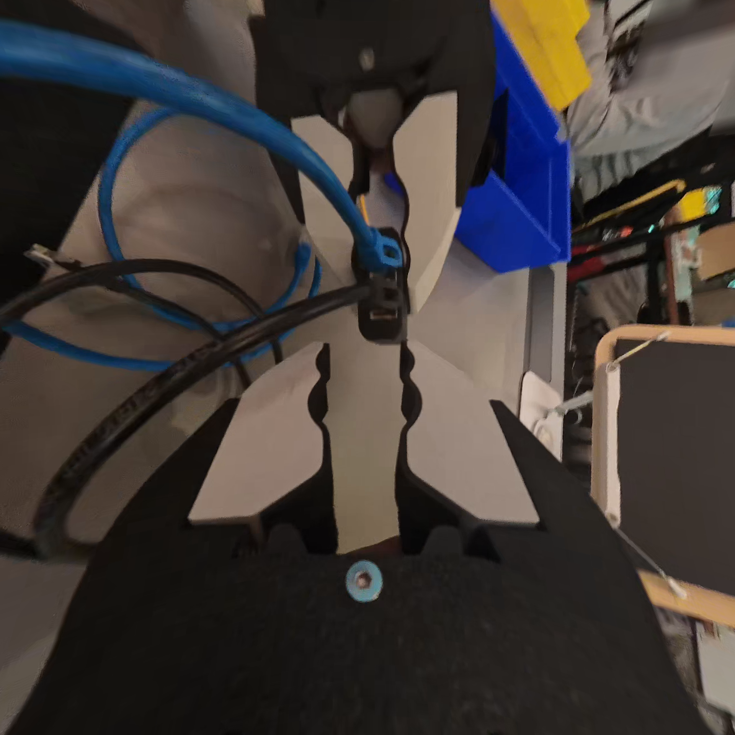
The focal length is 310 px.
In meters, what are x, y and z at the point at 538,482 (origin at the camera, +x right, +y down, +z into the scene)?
(0.039, 0.026, 0.069)

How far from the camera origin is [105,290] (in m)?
0.195

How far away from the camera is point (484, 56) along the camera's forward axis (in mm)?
114

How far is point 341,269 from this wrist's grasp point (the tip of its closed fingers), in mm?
43

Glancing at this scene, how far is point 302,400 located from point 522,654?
0.071 meters

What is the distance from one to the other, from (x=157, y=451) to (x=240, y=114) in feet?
0.694

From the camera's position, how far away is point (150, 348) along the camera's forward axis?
0.207 meters

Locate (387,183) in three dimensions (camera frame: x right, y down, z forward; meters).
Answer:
(0.024, -0.217, 0.364)

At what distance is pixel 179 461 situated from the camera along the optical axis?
0.240 ft

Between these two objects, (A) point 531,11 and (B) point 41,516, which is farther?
(A) point 531,11

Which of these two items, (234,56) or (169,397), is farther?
(234,56)

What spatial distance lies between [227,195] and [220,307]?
94 mm

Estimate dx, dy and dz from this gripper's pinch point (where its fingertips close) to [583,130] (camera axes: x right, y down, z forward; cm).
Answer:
(59.8, -64.5, 70.9)

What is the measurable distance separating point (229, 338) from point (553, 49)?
0.939 meters

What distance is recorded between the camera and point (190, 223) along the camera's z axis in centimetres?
23.0

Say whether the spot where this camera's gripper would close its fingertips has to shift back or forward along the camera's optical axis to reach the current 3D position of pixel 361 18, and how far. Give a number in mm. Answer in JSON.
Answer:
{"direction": "back", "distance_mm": 32}

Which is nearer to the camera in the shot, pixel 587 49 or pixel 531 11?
pixel 531 11

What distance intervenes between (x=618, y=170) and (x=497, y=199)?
3.297ft

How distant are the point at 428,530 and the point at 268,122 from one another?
0.098 m

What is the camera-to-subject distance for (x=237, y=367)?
237 millimetres

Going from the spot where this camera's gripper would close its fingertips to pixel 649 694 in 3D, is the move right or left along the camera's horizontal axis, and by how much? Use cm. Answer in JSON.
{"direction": "right", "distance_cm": 3.9}

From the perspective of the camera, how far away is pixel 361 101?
0.461 feet

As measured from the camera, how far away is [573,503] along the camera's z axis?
0.065 meters

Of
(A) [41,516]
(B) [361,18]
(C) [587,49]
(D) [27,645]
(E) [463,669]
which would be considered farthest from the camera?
(C) [587,49]

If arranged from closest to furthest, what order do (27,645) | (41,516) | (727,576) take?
(41,516) < (27,645) < (727,576)

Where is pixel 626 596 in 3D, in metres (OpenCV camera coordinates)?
(0.043, 0.038, 0.051)

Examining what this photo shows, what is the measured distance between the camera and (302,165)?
0.255ft
